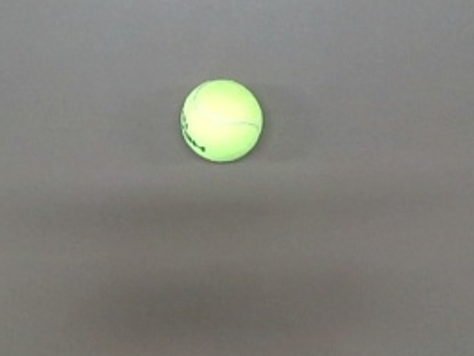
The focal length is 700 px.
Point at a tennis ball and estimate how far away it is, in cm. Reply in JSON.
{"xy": [220, 118], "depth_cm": 53.4}
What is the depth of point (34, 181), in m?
0.601
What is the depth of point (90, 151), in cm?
59.6
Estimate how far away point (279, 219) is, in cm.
60.9
